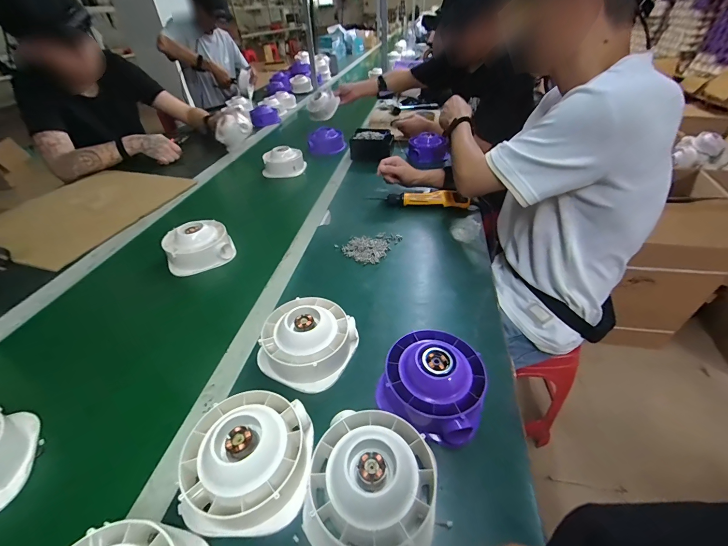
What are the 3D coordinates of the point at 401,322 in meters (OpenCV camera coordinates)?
(0.067, 0.088, 0.556)

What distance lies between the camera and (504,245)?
802 millimetres

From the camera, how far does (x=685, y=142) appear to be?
1.619 metres

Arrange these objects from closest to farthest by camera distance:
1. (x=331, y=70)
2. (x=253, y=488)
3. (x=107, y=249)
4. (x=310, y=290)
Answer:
1. (x=253, y=488)
2. (x=310, y=290)
3. (x=107, y=249)
4. (x=331, y=70)

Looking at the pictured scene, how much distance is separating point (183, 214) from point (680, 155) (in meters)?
2.395

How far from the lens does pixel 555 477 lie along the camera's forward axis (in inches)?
38.49

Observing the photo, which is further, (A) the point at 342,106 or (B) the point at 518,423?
(A) the point at 342,106

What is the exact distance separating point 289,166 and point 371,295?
61.3cm

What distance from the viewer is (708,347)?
1.206 metres

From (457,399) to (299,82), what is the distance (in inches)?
77.48

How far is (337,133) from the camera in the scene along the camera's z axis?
1.179 meters

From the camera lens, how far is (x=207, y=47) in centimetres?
171.5

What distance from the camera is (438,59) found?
128.2cm

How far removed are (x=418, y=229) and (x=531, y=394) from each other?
0.805 meters

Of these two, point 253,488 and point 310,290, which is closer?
point 253,488

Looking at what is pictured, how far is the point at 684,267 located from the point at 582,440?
66.0 cm

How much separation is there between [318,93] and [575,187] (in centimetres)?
110.2

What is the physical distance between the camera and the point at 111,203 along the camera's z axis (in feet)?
2.803

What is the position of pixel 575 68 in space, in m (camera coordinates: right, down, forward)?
(0.410, -0.396, 0.607)

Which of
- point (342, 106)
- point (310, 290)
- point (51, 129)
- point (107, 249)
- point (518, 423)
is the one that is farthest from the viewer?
point (342, 106)

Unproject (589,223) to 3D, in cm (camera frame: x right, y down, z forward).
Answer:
(44.1, -9.6, 61.4)

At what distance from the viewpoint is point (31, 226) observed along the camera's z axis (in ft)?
2.444

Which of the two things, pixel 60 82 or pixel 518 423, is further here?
pixel 60 82
